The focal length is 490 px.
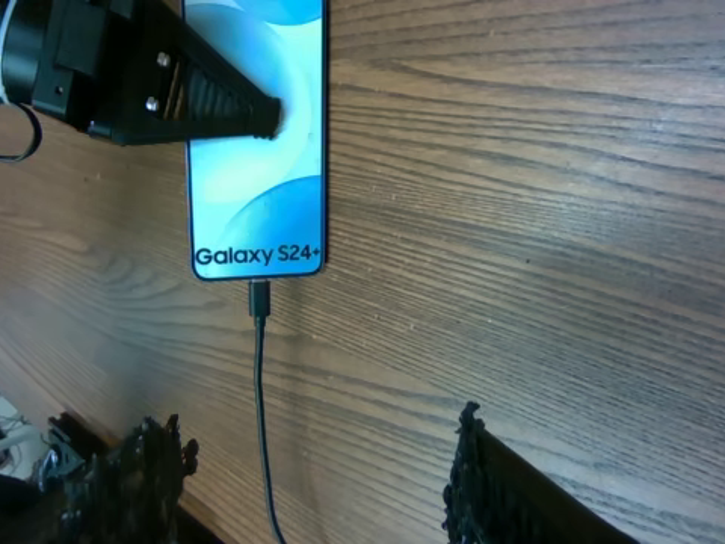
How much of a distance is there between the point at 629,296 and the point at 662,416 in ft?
0.168

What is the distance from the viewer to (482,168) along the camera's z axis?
9.32 inches

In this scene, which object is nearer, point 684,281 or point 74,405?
point 684,281

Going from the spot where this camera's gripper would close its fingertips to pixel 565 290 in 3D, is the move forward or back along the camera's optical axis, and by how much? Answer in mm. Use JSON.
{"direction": "forward", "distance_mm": 131}

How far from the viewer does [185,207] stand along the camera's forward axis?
35.6 centimetres

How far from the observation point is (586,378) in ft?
0.744

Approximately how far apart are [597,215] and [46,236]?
0.507m

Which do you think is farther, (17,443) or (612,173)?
(17,443)

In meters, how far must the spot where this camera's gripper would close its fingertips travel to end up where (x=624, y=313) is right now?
0.169

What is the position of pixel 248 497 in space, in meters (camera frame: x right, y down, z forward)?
(-0.087, 0.171, 0.364)

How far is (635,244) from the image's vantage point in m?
0.209

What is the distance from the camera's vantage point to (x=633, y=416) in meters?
0.219

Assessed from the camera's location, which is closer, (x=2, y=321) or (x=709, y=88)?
(x=709, y=88)

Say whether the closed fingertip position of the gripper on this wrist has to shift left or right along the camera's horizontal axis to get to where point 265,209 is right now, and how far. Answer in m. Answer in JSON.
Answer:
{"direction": "left", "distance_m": 0.046}

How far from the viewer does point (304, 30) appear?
26.3cm

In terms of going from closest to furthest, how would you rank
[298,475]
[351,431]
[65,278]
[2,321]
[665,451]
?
[665,451] → [351,431] → [298,475] → [65,278] → [2,321]

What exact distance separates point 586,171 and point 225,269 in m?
0.184

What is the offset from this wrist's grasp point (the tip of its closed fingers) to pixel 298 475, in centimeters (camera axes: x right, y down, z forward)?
(-3.6, 10.4, 23.7)

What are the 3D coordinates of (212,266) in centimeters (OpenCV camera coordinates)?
(-8.4, -0.3, 26.6)

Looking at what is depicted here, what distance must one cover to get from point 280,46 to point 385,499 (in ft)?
0.878

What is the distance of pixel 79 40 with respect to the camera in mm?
185

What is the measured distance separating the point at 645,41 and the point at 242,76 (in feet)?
0.567

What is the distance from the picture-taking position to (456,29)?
233 mm

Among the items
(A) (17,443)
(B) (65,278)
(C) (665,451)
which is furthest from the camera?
(A) (17,443)

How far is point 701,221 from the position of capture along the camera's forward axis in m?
0.196

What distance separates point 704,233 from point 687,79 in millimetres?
58

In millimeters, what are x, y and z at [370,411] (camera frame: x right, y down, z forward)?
(4, 83, 292)
